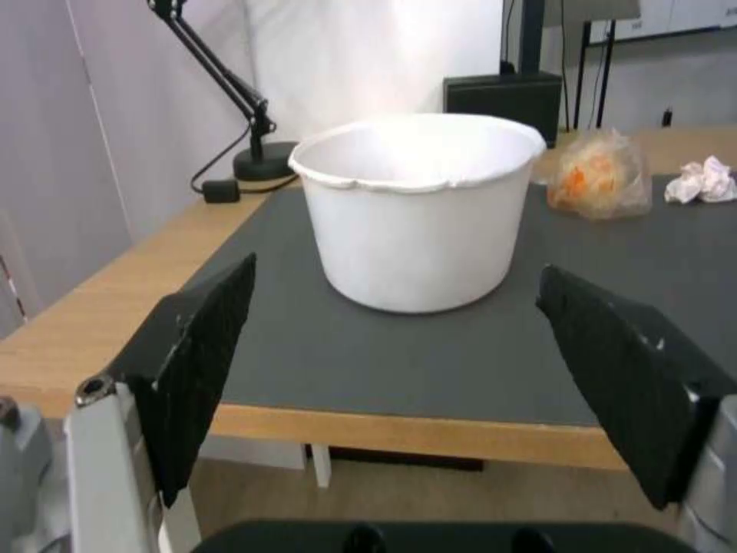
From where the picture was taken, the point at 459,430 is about 230 millimeters away.
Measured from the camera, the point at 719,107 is 2542 millimeters away.
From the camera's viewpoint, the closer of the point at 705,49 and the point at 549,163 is the point at 549,163.
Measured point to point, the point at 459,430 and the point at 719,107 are 3446 millimeters apart.
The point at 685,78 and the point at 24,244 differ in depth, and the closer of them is the point at 24,244.
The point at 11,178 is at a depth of 663 millimeters.
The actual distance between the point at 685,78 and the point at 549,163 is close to 2829 millimeters.
